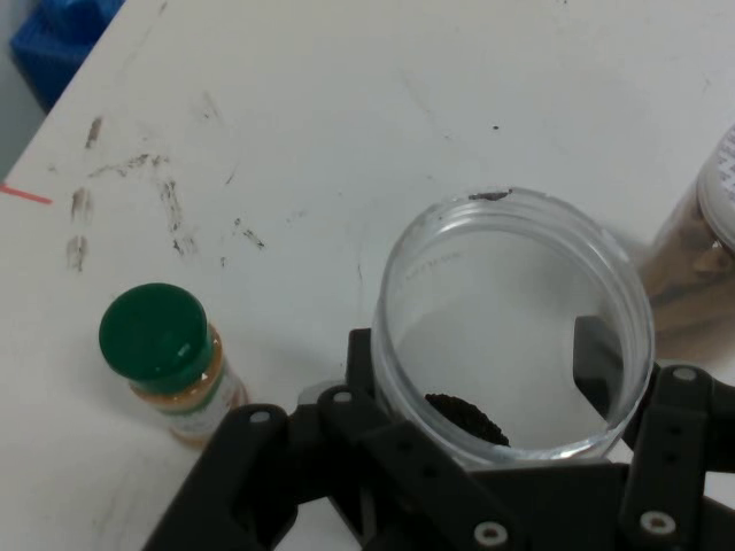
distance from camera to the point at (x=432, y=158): 40 centimetres
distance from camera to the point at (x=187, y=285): 36 centimetres
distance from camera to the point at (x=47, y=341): 35 centimetres
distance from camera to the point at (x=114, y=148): 40 centimetres
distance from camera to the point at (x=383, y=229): 38 centimetres
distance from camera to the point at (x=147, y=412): 33 centimetres
